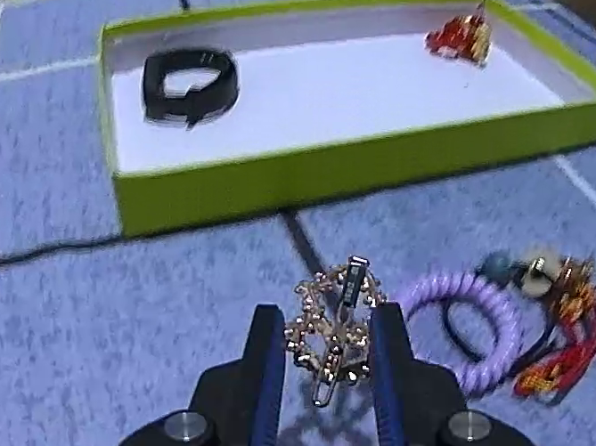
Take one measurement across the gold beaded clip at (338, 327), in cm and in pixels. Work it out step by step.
Actual span ≈ 3.0 cm
Opposite edges: (314, 275), (364, 381)
Span in pixels = √((364 − 314)² + (381 − 275)²) = 117 px
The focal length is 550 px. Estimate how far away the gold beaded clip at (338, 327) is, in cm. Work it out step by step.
Depth = focal length × actual span ÷ span in pixels = 550 × 3.0 ÷ 117 = 14.1 cm
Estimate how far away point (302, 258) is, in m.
0.22
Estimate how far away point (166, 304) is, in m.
0.20
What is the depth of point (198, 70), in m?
0.32
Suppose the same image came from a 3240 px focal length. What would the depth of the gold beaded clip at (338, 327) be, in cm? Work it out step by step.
Depth = focal length × actual span ÷ span in pixels = 3240 × 3.0 ÷ 117 = 83.1 cm
